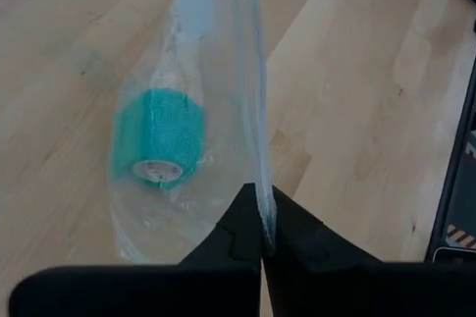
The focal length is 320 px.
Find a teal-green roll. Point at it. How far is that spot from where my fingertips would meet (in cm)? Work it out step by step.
Where the fingertips would meet: at (259, 198), depth ~ 11.0 cm
Teal-green roll: at (159, 140), depth ~ 19.4 cm
Ahead = object depth - fingertip depth = 19.4 - 11.0 = 8.4 cm
Right of the fingertips ~ -5.3 cm
Down from the fingertips ~ -2.0 cm
Straight-line distance = sqrt(ahead**2 + right**2 + down**2) = sqrt(8.4**2 + (-5.3)**2 + (-2.0)**2) = 10.1 cm
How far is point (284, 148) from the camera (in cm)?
28.5
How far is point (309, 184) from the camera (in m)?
0.286
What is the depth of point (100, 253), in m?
0.208
